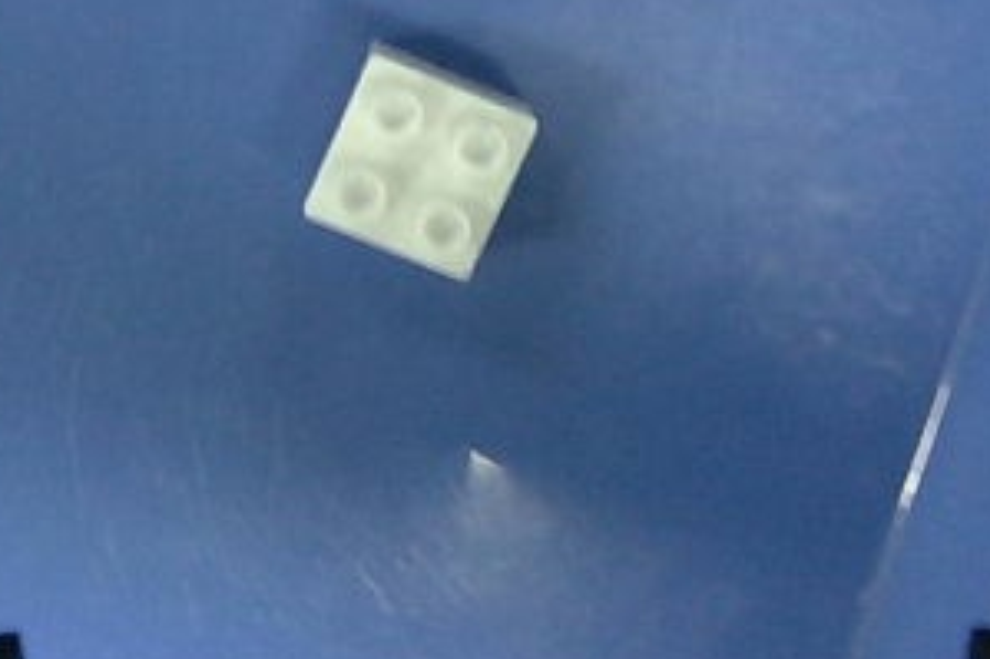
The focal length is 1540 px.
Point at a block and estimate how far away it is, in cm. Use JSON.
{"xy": [428, 147], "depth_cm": 27.0}
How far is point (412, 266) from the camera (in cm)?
29.4
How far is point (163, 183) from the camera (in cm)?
29.2
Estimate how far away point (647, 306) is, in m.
0.295
